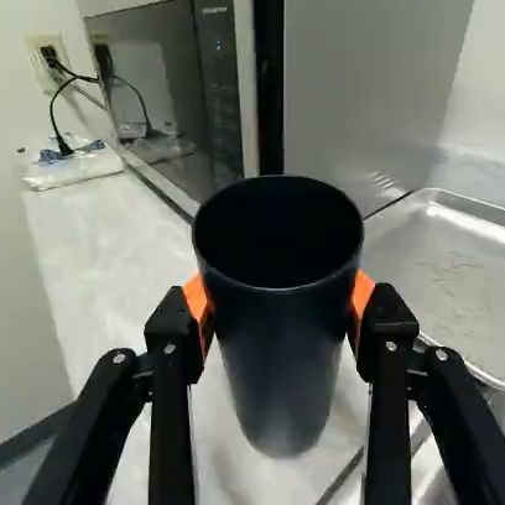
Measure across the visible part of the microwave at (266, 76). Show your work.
Actual span ≈ 60.6 cm
Edge pixels: (86, 33), (443, 119)
Span in the image = √((443 - 86)² + (119 - 33)²) = 367 px
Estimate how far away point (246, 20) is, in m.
0.207
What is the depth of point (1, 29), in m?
0.549
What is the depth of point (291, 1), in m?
0.208
